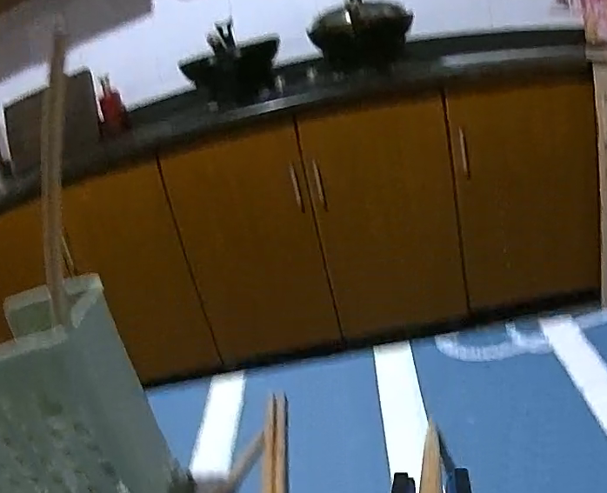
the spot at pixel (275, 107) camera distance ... 53.7in.
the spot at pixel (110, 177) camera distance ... 56.8in.
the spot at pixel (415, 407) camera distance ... 13.3in.
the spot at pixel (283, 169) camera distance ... 55.9in.
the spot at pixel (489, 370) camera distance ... 14.0in.
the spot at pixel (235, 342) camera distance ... 63.5in.
